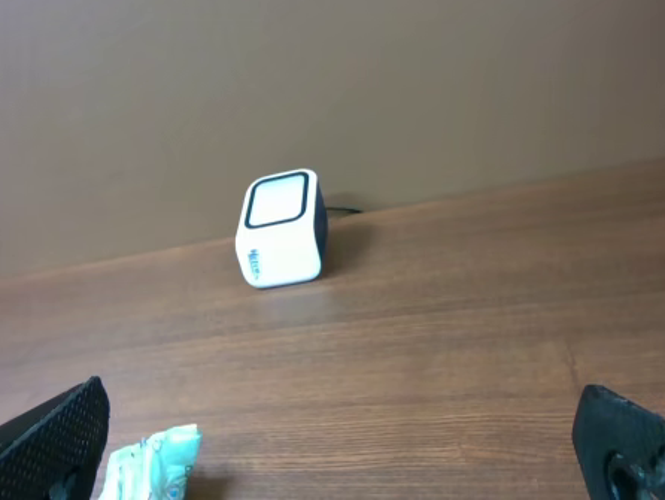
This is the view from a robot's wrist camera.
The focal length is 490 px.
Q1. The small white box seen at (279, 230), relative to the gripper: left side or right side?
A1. left

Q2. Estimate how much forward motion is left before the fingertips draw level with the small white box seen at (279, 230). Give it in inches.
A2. about 15.2 in

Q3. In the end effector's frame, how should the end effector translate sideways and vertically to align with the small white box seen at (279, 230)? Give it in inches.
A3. left by 2.6 in, down by 5.5 in

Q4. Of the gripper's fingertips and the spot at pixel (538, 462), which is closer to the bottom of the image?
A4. the spot at pixel (538, 462)

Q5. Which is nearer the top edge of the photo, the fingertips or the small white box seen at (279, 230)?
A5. the small white box seen at (279, 230)

